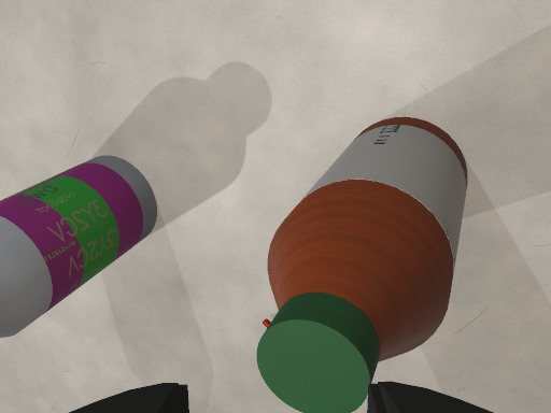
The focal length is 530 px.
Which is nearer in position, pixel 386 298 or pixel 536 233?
pixel 386 298

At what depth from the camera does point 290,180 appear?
11.13 inches

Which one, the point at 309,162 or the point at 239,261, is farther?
the point at 239,261

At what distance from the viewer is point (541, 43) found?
0.216m

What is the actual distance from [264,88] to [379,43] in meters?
0.062

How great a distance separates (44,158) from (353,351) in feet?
0.920

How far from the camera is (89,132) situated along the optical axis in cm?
32.0

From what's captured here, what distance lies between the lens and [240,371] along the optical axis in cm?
35.0

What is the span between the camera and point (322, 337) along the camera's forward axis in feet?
0.421

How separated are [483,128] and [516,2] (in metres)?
0.053

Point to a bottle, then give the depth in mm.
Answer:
[364, 265], 147 mm

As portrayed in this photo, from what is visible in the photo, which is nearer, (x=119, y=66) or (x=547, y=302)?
(x=547, y=302)

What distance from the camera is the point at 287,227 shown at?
0.553 ft

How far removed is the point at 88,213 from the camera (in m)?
0.273

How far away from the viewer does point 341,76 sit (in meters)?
0.251

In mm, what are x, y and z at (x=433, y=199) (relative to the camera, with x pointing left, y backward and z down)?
(-53, -177, -2)

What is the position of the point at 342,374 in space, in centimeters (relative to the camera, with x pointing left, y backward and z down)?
(-1.7, -13.1, 4.2)

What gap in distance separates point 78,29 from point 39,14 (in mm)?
27
